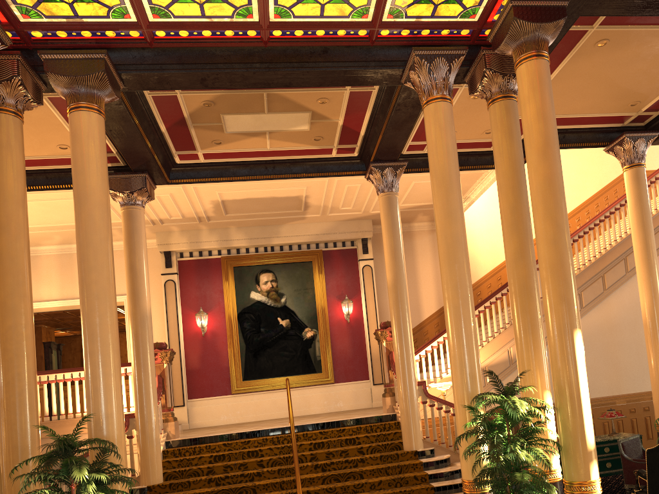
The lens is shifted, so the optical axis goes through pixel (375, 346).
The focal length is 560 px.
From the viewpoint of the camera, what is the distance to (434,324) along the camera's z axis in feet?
49.2

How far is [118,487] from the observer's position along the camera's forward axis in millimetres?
5707

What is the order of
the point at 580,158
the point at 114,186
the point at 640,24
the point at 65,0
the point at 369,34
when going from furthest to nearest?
the point at 580,158 > the point at 114,186 > the point at 640,24 > the point at 369,34 > the point at 65,0

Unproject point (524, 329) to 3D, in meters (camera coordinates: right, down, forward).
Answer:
(1.76, -0.21, 6.54)

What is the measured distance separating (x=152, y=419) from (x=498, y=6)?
7.37m

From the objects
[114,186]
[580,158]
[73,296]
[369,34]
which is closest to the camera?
[369,34]

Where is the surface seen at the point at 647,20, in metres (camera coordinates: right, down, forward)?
(3.33, -4.02, 6.91)

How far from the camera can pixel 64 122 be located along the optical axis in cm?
774

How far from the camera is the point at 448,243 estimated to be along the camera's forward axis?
21.2 ft

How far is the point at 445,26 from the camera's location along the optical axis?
6.48m

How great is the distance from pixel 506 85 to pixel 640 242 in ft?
14.4

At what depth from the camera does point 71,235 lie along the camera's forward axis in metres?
13.0

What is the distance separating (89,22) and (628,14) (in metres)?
5.81

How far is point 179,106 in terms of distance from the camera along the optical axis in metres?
7.69

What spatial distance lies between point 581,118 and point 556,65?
6.67 feet

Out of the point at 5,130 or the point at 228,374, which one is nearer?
the point at 5,130

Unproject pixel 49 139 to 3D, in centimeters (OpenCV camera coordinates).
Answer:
(-480, -304, 821)

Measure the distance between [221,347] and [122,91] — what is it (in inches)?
310

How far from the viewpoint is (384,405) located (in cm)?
1080

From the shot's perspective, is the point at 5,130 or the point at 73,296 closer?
the point at 5,130

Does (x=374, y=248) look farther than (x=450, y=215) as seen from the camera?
Yes

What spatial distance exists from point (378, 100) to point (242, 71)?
2.24 metres

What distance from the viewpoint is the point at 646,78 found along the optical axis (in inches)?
329
